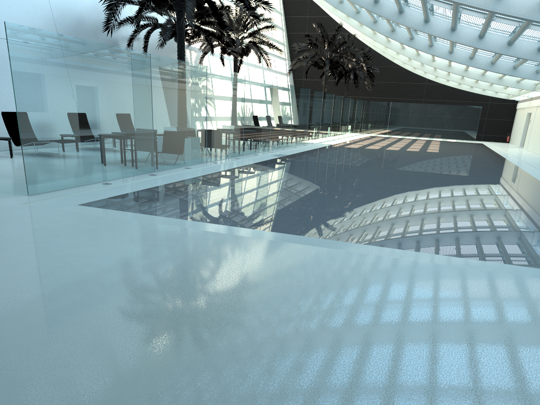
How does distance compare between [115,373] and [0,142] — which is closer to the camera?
[115,373]

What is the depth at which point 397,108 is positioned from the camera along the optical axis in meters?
40.7

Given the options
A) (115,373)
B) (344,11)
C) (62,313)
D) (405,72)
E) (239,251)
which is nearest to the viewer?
(115,373)

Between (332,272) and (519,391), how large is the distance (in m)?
2.39

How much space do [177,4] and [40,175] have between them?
799cm

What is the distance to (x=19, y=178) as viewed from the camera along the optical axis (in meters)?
9.94

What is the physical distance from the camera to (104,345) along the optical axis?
123 inches

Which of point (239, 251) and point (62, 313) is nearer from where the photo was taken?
point (62, 313)

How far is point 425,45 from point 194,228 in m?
20.0

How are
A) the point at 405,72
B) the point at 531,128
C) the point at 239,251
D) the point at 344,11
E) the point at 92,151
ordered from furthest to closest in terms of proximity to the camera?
the point at 405,72 → the point at 531,128 → the point at 344,11 → the point at 92,151 → the point at 239,251

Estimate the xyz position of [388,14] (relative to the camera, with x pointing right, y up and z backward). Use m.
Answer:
(4.19, 6.52, -17.88)

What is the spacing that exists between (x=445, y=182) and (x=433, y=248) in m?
7.39

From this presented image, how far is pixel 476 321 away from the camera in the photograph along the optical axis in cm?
387

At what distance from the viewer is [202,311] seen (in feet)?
12.4

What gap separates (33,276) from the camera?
4.40 metres

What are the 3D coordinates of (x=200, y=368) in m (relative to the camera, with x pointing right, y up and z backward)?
(-0.45, -1.08, -2.90)

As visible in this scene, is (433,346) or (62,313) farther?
(62,313)

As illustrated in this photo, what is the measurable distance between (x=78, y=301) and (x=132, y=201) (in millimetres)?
4663

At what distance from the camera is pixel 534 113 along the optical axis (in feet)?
101

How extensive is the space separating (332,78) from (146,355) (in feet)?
140

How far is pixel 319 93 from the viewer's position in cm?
2648

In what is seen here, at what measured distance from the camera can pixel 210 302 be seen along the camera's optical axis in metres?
3.98

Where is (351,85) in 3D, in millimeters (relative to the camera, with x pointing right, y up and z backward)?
(7134, 10019, -42962)
